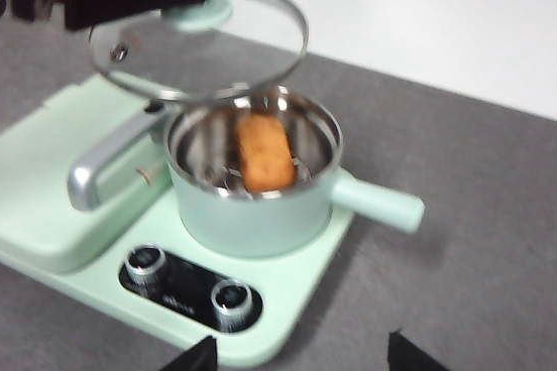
- the knob seen at column 146, row 259 forward separation from the fingertips along the approach axis (mm): 250
- the orange-brown potato seen at column 267, row 168 depth from viewpoint (mm): 392
- the orange-brown potato seen at column 267, row 168 lateral position vs fingertips (mm; count right as positive): -30
- the knob seen at column 146, row 259 sideways correction (mm; positive means right): -132
